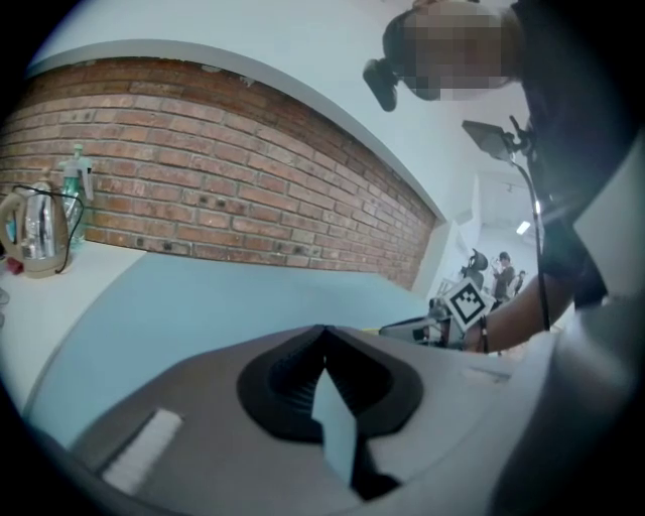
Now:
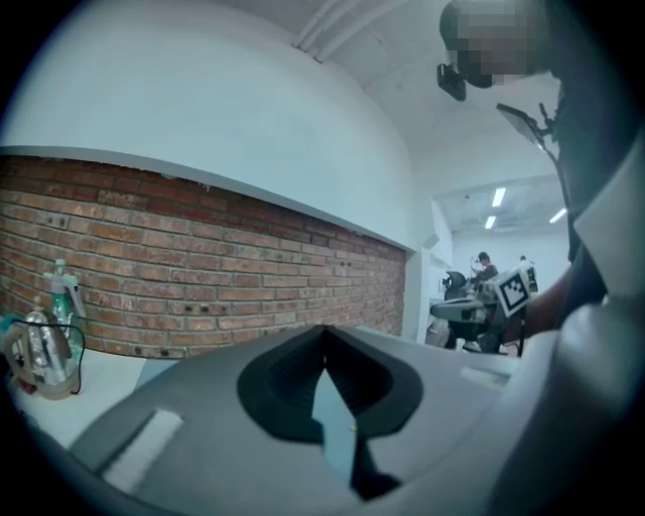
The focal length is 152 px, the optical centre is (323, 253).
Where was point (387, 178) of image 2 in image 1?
[438, 132]
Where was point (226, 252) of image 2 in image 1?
[256, 148]
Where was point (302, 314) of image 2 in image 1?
[321, 239]
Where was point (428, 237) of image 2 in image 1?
[463, 210]
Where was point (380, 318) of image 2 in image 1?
[393, 275]
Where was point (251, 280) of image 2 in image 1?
[276, 184]
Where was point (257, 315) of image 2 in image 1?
[275, 224]
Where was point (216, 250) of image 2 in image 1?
[246, 144]
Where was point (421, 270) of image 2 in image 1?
[445, 244]
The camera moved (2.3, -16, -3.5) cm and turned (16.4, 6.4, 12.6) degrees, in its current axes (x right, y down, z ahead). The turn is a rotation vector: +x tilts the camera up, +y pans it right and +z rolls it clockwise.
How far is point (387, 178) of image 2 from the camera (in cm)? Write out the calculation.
Same point in image 1: (438, 132)
Lens distortion: too large to triangulate
Depth by eye ≈ 115.1 cm
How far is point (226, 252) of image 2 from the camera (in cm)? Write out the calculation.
Same point in image 1: (256, 148)
Lens distortion: too large to triangulate
Depth by eye ≈ 51.8 cm
